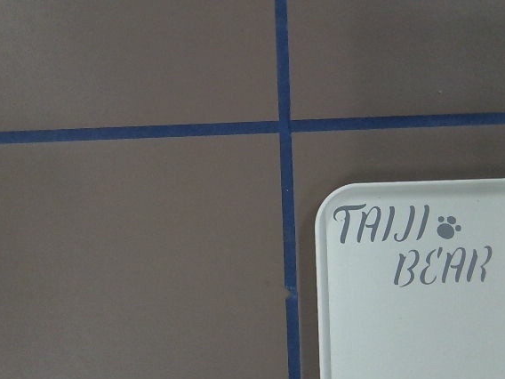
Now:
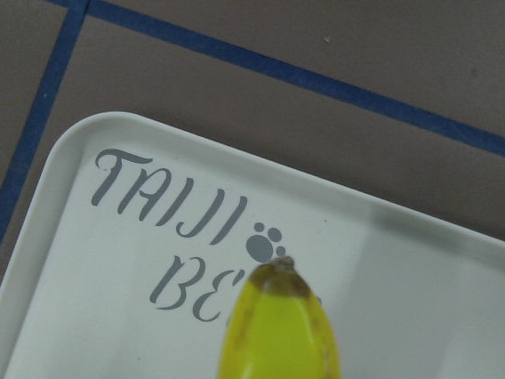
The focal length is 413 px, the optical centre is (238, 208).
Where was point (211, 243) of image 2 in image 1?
[417, 239]
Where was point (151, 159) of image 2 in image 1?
[365, 204]
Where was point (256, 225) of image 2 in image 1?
[439, 218]
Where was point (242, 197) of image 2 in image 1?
[425, 206]
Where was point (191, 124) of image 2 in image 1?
[378, 174]
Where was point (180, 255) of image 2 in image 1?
[402, 252]
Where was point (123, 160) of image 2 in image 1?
[349, 211]
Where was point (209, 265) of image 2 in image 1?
[420, 251]
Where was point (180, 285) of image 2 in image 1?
[408, 269]
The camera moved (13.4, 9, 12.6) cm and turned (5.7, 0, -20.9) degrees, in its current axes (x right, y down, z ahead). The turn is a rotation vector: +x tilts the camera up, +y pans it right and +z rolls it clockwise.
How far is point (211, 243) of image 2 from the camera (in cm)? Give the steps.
Same point in image 1: (417, 239)
Lens distortion: small
With the camera's turn undone = (417, 239) rotated by (-5.7, 0, 20.9) degrees = (390, 343)
Disparity in x = 390 - 211 = 179 px
Pixels from centre = 390 - 238 = 152 px
Depth = (focal length * move right - pixels from centre * move ahead) / disparity = (413 * 13.4 - 152 * 12.6) / 179 = (5534.2 - 1915.2) / 179 = 3619 / 179 = 20.2 cm
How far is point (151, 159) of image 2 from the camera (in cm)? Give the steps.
Same point in image 1: (365, 204)
Lens distortion: small
With the camera's turn undone = (365, 204) rotated by (-5.7, 0, 20.9) degrees = (352, 290)
Disparity in x = 352 - 151 = 201 px
Pixels from centre = 352 - 238 = 114 px
Depth = (focal length * move right - pixels from centre * move ahead) / disparity = (413 * 13.4 - 114 * 12.6) / 201 = (5534.2 - 1436.4) / 201 = 4097.8 / 201 = 20.4 cm
